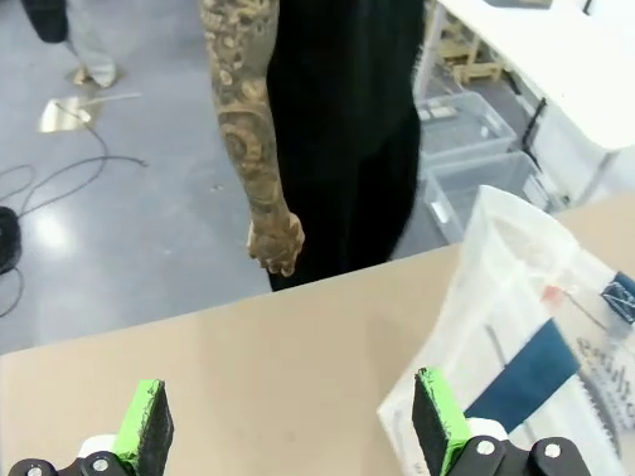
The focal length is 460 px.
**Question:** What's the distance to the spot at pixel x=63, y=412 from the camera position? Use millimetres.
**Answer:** 487

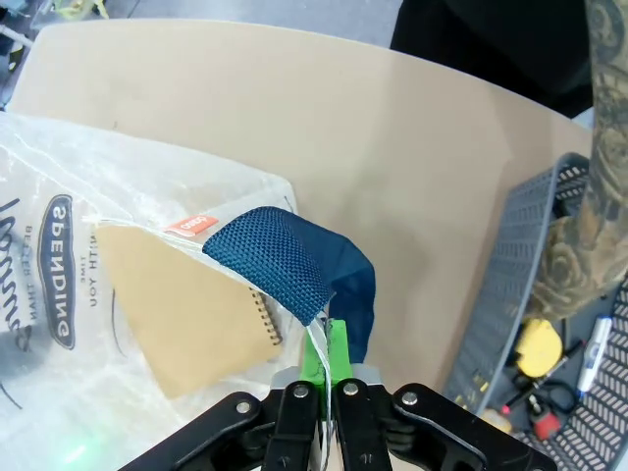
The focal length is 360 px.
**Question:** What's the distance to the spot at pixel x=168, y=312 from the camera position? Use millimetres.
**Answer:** 356

